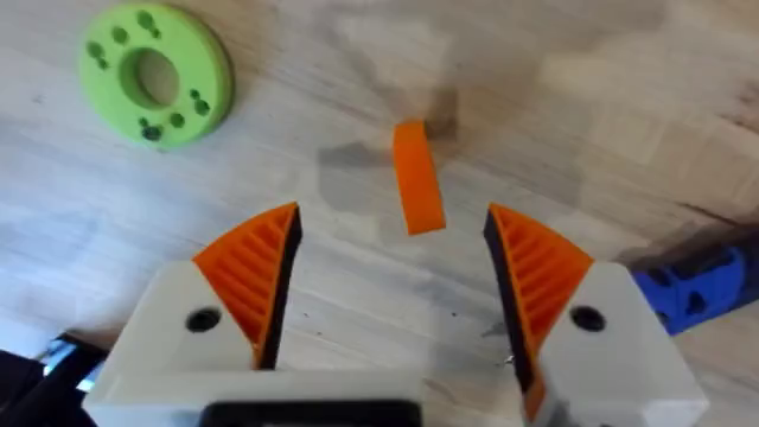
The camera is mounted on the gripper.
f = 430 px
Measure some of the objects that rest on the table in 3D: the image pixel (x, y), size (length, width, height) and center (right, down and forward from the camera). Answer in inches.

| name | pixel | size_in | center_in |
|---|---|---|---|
| orange rectangular block | [421, 201] | [1.5, 0.8, 3.6] | [0.8, -1.1, 9.8] |
| green plastic ring | [113, 45] | [3.5, 3.2, 0.9] | [-5.4, -3.4, 10.6] |

